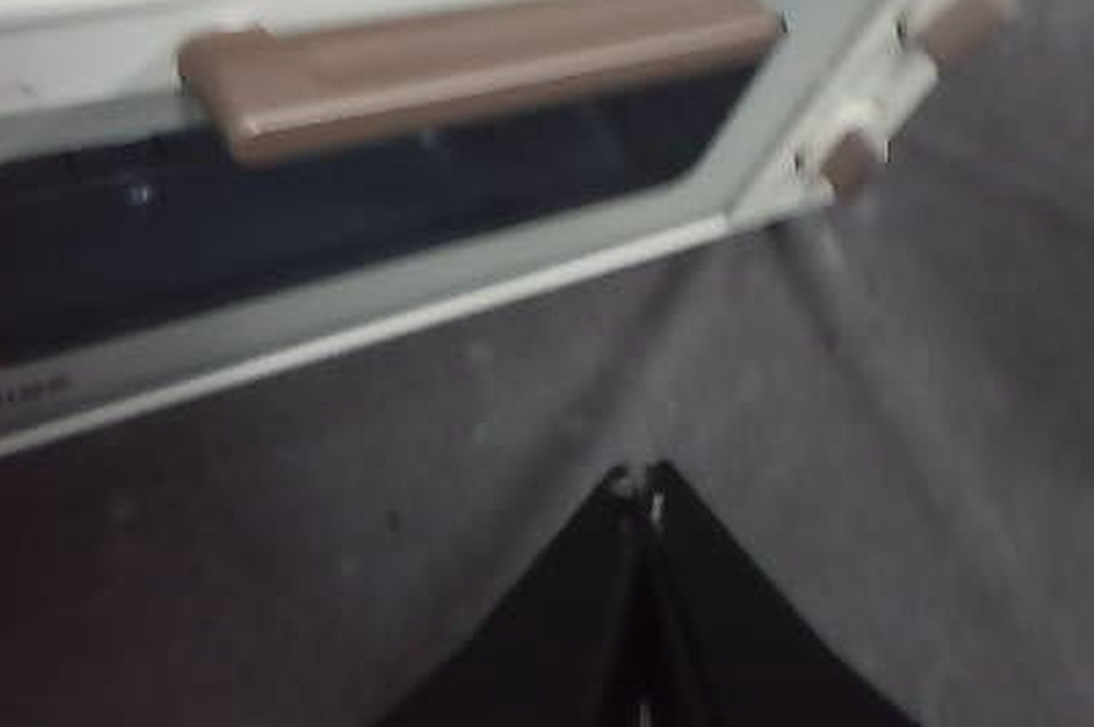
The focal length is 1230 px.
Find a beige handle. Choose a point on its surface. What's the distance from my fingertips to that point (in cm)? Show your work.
Where the fingertips would meet: pixel (655, 503), depth ≈ 12.3 cm
Beige handle: pixel (283, 96), depth ≈ 23.6 cm
Ahead = object depth − fingertip depth = 23.6 − 12.3 = 11.3 cm
Right of the fingertips ≈ -7.0 cm
Down from the fingertips ≈ -5.1 cm
Straight-line distance = √(ahead² + right² + down²) = √(11.3² + (-7.0)² + (-5.1)²) = 14.2 cm
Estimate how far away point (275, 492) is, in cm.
38.5
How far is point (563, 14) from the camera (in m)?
0.277
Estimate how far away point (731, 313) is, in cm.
49.0
